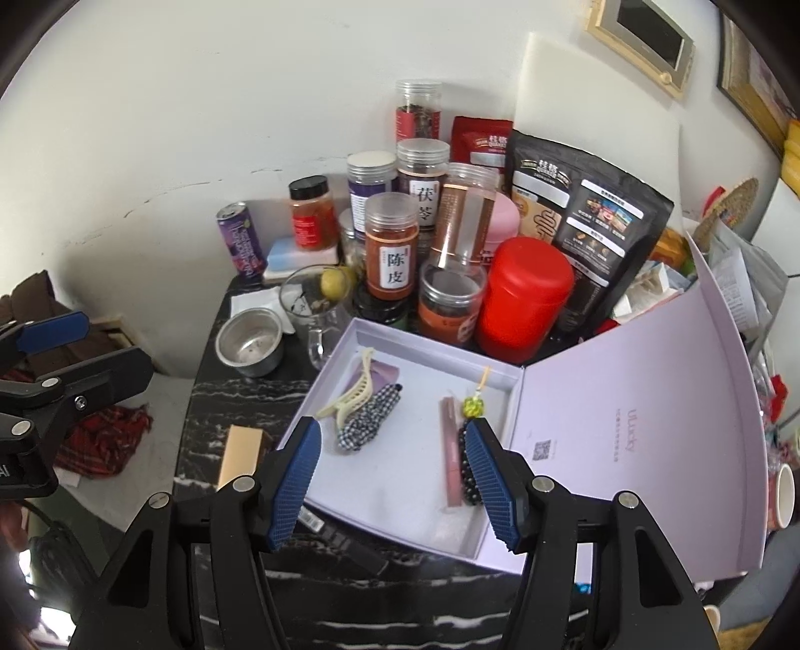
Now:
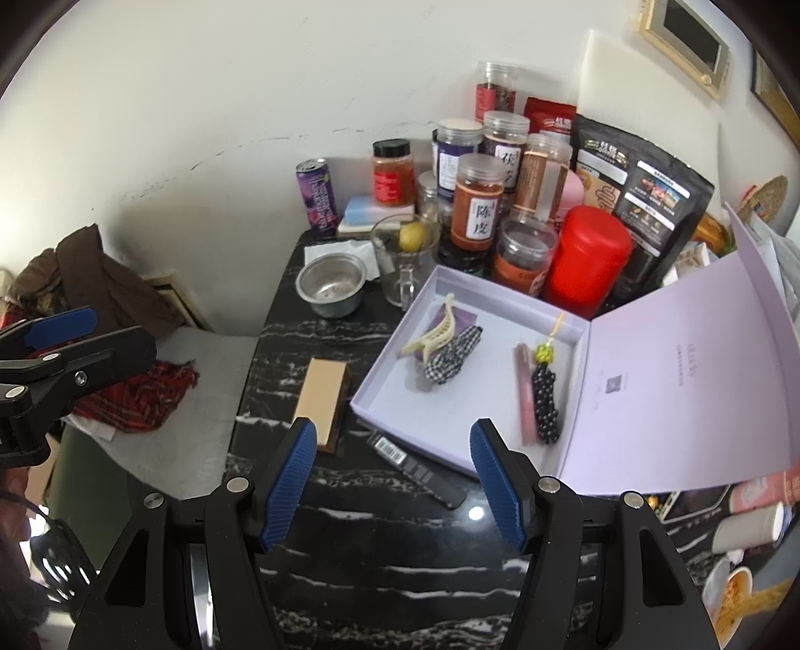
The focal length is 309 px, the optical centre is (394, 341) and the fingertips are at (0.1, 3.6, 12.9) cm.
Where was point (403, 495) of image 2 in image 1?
[328, 557]
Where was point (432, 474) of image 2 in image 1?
[350, 541]
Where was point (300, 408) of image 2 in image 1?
[223, 474]
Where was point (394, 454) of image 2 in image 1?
[312, 522]
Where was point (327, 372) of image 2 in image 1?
[246, 439]
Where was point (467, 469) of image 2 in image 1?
[387, 533]
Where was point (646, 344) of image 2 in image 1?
[582, 406]
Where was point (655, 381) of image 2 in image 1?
[587, 453]
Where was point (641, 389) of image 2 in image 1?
[572, 459]
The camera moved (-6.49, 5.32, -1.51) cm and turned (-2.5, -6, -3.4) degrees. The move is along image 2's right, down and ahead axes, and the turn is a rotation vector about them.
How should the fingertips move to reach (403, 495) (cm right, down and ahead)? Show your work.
Same point in image 1: (328, 557)
Lens distortion: too large to triangulate
Depth by eye ≈ 29.7 cm
Right of the camera ≈ 1.0 cm
Down from the camera ≈ 16.2 cm
From the fingertips = (right, down, depth) - fingertips = (1.0, 16.2, 29.7) - (0.1, 3.6, 12.9) = (0.9, 12.6, 16.8) cm
Between the fingers? no
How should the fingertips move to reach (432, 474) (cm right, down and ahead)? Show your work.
Same point in image 1: (350, 541)
Lens distortion: too large to triangulate
Depth by eye ≈ 28.4 cm
Right of the camera ≈ 3.8 cm
Down from the camera ≈ 13.2 cm
From the fingertips = (right, down, depth) - fingertips = (3.8, 13.2, 28.4) - (0.1, 3.6, 12.9) = (3.7, 9.6, 15.5) cm
Between the fingers? no
